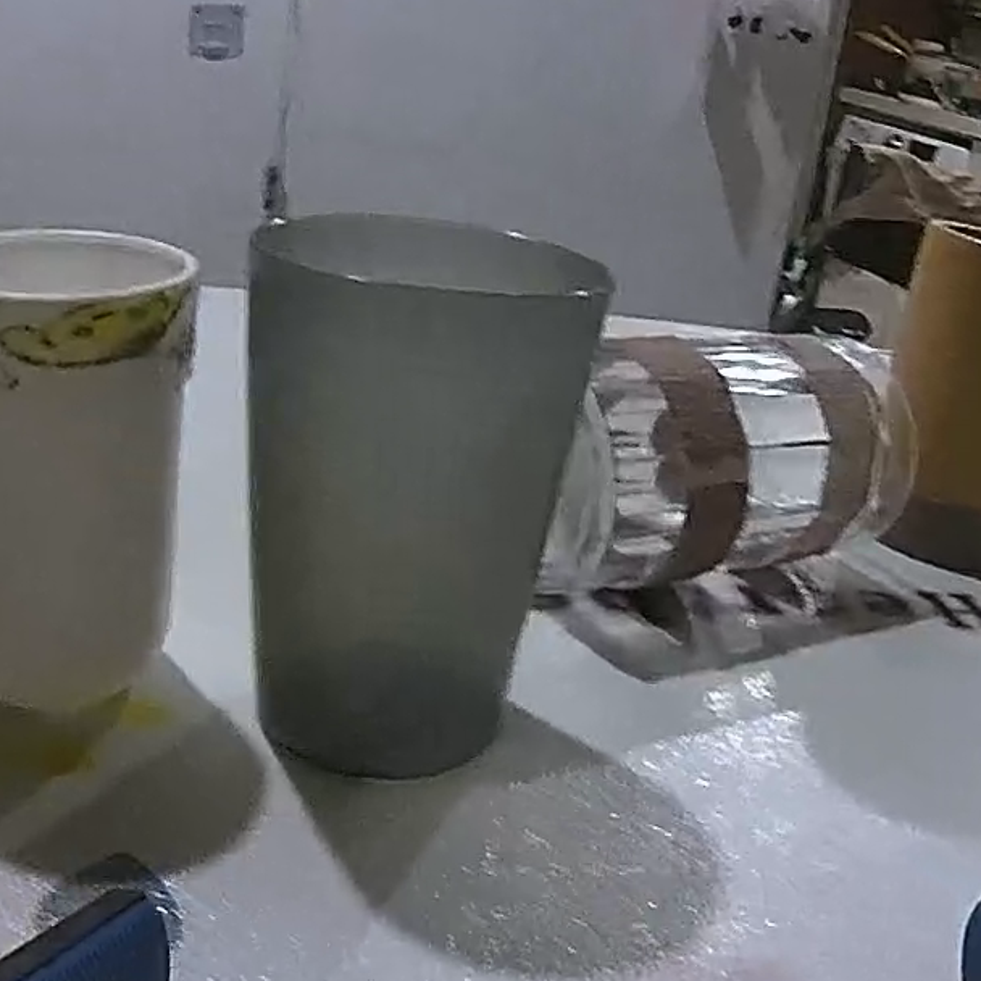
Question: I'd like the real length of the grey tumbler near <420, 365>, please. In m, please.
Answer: About 0.129 m, I think.

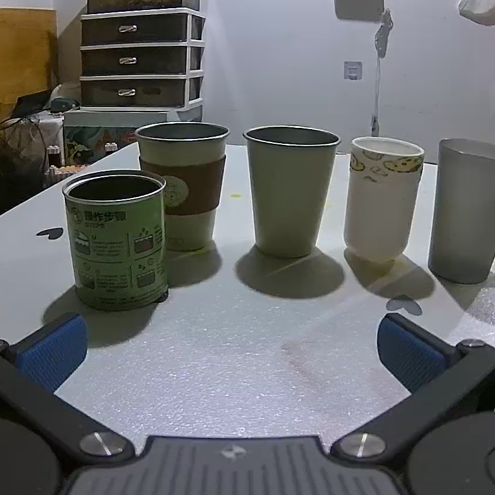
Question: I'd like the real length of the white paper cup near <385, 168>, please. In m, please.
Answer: About 0.111 m, I think.

